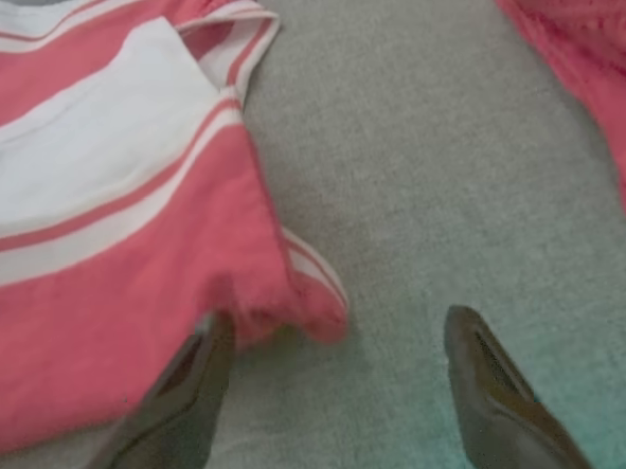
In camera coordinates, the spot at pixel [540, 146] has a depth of 14.6 cm.
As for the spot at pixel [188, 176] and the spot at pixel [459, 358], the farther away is the spot at pixel [188, 176].
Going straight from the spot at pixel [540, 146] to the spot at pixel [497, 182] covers 1.7 cm.
